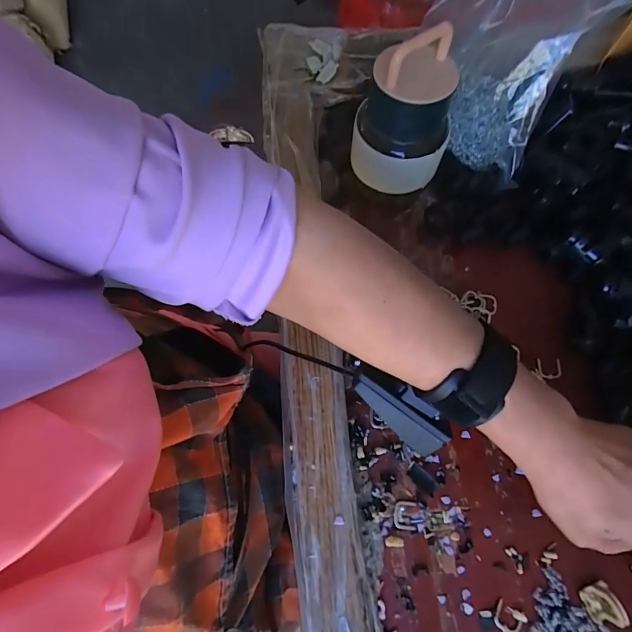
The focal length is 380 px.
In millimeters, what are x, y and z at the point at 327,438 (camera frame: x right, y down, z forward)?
(8, 91, 285)

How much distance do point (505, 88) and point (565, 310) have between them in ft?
0.614

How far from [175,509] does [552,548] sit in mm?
267

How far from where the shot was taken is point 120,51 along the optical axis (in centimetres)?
22.1

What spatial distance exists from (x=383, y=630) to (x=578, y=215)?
348mm

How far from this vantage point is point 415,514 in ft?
0.940

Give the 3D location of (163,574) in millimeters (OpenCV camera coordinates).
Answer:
(-85, 144, 215)

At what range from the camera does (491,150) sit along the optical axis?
0.346 meters

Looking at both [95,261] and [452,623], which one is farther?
[452,623]

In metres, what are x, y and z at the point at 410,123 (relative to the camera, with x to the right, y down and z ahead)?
(0.072, -0.146, 0.290)

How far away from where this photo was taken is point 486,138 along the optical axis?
345 mm

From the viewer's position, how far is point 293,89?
1.310 feet

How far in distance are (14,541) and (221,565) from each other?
213 mm

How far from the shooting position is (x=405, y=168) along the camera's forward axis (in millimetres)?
317

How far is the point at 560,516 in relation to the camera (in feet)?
0.733

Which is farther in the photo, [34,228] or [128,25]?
[128,25]

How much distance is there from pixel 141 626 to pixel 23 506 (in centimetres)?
15.7

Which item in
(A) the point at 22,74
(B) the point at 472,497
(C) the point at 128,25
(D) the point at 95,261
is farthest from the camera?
(B) the point at 472,497

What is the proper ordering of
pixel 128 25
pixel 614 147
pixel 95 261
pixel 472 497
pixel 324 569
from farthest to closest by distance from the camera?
pixel 614 147 → pixel 472 497 → pixel 324 569 → pixel 128 25 → pixel 95 261

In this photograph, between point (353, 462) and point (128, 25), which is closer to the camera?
point (128, 25)

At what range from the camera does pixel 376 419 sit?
305mm

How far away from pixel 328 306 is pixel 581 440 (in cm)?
16.7

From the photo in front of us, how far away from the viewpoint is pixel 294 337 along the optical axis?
30.6 cm
